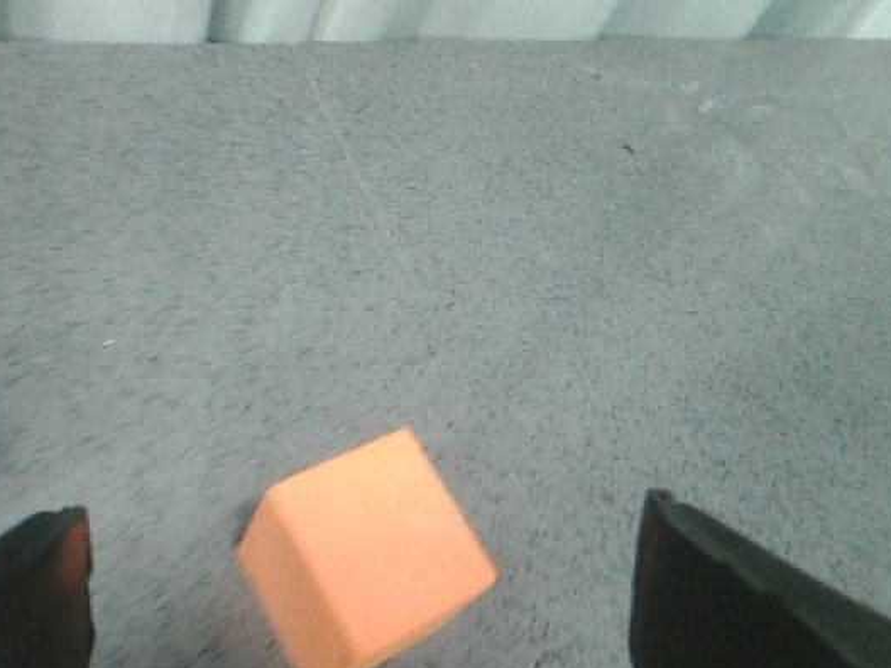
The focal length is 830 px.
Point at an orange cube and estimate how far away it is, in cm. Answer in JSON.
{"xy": [362, 557], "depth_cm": 26.6}
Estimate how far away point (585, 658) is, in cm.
33.6
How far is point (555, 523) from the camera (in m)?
0.37
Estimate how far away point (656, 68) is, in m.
0.62
